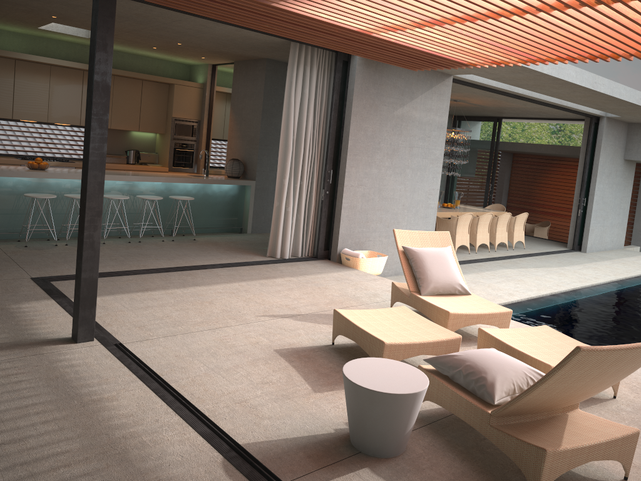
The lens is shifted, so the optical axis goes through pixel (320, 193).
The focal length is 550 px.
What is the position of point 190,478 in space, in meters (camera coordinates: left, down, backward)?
(0.60, 1.31, -2.55)

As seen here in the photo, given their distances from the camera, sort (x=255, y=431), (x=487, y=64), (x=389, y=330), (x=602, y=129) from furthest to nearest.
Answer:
1. (x=602, y=129)
2. (x=487, y=64)
3. (x=389, y=330)
4. (x=255, y=431)

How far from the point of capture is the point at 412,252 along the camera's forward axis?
18.2ft

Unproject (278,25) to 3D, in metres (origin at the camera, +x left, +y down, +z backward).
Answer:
(0.43, -1.73, -5.69)

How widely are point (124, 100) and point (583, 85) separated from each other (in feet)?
25.7

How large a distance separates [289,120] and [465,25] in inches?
124

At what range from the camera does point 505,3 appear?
166 inches

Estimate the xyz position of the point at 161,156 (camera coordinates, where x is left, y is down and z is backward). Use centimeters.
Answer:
(309, -72, -1071)

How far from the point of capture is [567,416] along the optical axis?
3.13 m

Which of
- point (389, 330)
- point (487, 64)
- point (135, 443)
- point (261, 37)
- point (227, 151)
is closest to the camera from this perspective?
point (135, 443)

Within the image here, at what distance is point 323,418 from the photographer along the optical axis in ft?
10.8

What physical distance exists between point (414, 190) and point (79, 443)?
22.0ft

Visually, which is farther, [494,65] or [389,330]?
[494,65]

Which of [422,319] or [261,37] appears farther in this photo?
[261,37]

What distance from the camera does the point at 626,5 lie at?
3.83 metres

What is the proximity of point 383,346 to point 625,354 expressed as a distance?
1.62 m

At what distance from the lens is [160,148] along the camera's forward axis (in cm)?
1074

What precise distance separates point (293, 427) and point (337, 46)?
4.48 meters

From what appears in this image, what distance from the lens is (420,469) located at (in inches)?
112

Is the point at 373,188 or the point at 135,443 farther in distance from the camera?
the point at 373,188

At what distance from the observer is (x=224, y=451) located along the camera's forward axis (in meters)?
2.80

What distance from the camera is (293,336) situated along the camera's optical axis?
463 cm

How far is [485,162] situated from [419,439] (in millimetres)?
14014
